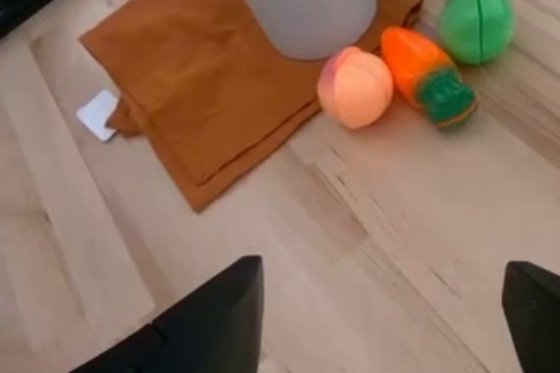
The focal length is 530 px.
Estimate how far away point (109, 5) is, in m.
0.54
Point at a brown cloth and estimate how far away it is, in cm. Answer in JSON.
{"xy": [219, 99], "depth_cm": 41.8}
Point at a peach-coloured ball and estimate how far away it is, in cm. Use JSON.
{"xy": [356, 83], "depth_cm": 33.6}
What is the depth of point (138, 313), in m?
0.35
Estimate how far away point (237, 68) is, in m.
0.43
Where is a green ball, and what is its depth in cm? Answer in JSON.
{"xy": [474, 28], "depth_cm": 33.4}
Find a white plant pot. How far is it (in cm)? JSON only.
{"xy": [317, 8], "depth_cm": 37.0}
